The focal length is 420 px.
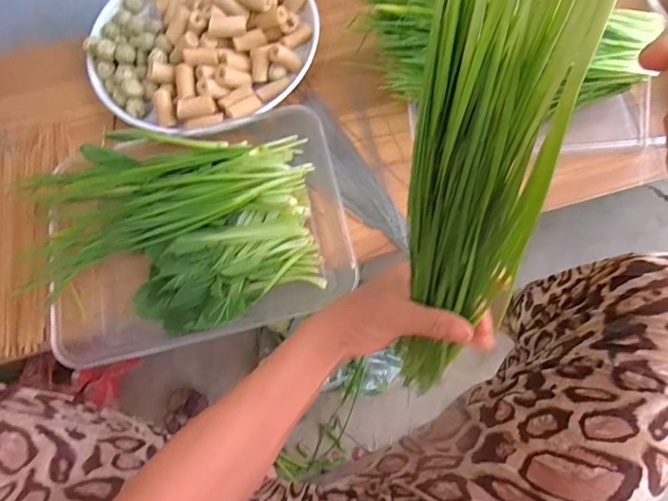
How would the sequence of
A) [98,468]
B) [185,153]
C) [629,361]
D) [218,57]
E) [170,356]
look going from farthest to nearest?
[170,356] → [218,57] → [185,153] → [98,468] → [629,361]

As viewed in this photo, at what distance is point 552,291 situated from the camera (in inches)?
18.39

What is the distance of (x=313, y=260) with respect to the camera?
53.3 centimetres

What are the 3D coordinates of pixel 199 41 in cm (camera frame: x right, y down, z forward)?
(-19.0, -29.6, 61.8)

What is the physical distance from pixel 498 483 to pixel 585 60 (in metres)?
0.322

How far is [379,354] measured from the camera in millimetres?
710

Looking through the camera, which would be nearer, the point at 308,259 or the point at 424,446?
the point at 424,446

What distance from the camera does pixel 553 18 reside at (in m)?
0.199

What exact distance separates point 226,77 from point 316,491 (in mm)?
546

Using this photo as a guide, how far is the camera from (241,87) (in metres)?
0.617

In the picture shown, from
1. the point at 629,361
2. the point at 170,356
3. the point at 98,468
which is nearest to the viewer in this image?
the point at 629,361

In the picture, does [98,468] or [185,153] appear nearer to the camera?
[98,468]

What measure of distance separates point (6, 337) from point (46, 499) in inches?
9.95

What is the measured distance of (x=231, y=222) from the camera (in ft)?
1.731

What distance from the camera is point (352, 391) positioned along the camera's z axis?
2.329 feet

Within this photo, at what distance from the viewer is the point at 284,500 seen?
47.9 cm

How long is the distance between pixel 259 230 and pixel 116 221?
17.6 centimetres

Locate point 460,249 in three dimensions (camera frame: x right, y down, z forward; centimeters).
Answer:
(9.0, -0.1, 29.3)

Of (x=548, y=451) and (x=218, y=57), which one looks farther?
(x=218, y=57)

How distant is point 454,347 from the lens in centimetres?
36.0

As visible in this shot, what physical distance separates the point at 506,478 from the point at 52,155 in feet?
2.357

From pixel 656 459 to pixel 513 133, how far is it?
0.268 m

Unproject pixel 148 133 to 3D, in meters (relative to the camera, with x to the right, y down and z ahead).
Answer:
(-0.240, -0.152, 0.567)
